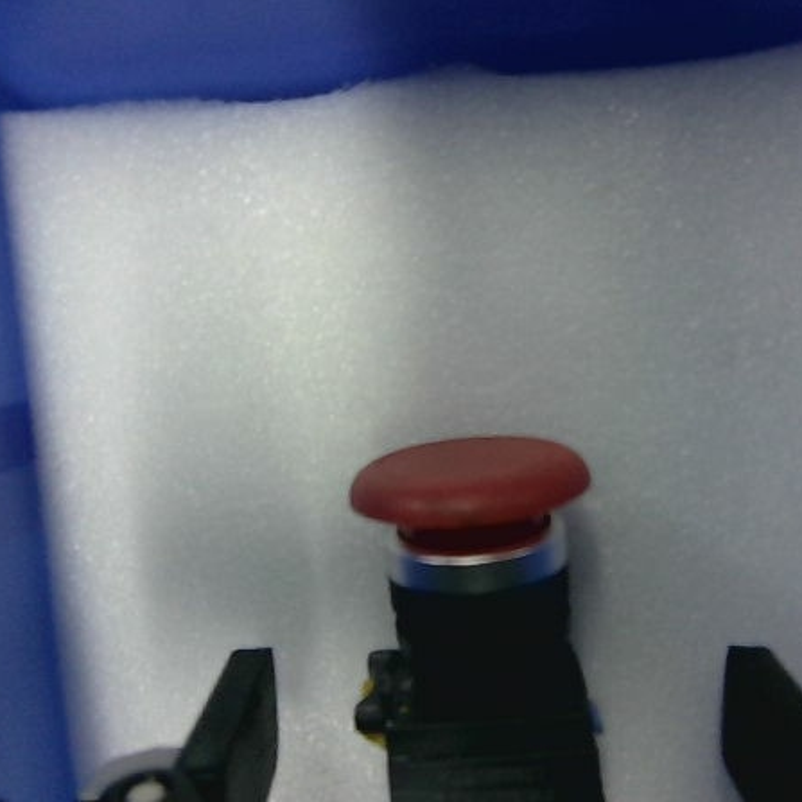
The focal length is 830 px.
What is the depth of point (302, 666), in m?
0.158
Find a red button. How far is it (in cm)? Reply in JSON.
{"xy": [472, 483], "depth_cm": 12.4}
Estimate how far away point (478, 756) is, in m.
0.127
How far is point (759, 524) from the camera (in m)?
0.154
